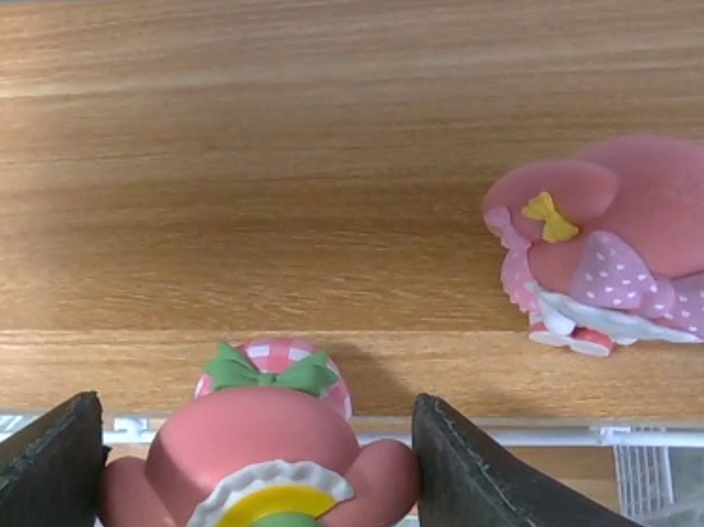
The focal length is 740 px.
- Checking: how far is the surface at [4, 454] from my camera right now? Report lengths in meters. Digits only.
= 0.103
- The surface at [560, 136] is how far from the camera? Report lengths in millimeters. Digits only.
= 208
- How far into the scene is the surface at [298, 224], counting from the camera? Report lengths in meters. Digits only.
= 0.202
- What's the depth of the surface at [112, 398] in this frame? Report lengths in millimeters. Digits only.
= 185
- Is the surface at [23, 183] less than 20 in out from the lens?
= yes
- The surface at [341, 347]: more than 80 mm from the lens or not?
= yes
